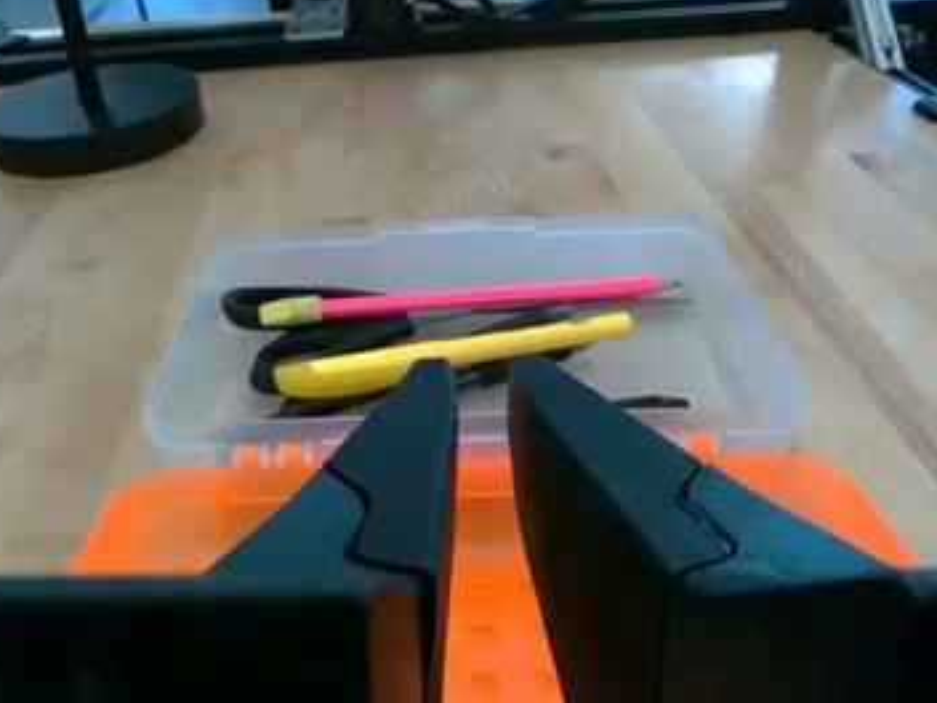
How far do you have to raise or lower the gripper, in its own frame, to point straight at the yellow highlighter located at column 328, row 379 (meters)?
Down: 0.10 meters.
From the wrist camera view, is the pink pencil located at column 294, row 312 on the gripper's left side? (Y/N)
Y.
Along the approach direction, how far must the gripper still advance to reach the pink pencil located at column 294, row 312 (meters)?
0.22 meters.
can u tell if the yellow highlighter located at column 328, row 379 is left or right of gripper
Left.
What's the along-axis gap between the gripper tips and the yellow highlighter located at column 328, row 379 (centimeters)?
18 centimeters.
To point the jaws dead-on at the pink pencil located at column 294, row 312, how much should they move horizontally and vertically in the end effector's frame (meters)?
Left: 0.05 meters / down: 0.09 meters.
